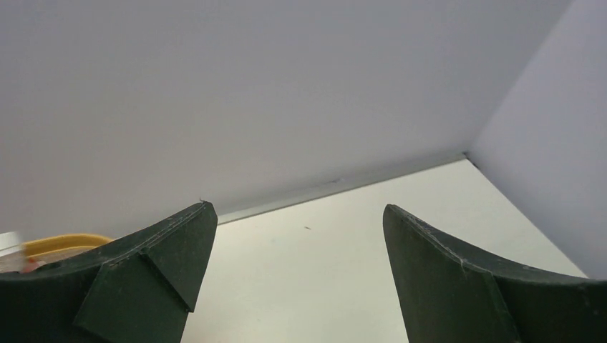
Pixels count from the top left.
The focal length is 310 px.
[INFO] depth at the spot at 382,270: 66.9cm
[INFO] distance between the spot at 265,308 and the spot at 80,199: 39.1cm
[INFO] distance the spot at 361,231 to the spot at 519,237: 40.8cm
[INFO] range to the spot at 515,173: 86.9cm
